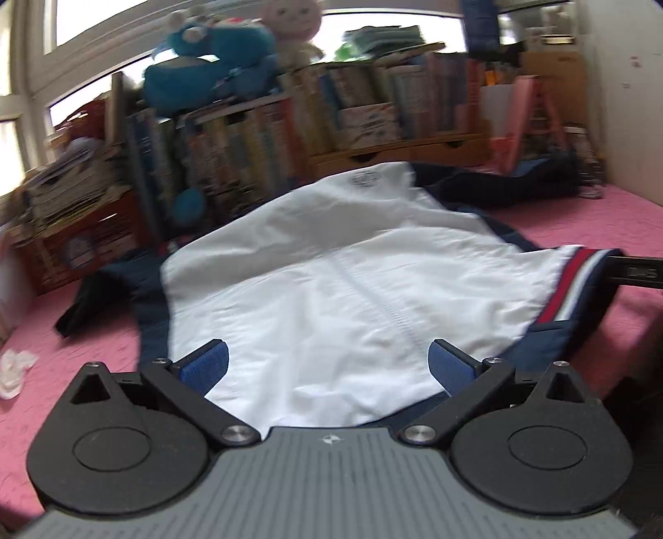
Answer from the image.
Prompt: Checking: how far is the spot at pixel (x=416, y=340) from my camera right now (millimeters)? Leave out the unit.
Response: 209

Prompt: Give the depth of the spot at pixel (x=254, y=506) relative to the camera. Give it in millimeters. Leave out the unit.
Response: 39

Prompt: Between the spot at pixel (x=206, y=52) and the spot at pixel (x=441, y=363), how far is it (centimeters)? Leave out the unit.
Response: 70

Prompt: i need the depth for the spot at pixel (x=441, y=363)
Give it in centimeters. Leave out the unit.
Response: 12

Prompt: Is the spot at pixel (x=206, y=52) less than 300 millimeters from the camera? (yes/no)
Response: No

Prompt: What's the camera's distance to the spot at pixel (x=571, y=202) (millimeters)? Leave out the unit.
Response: 427

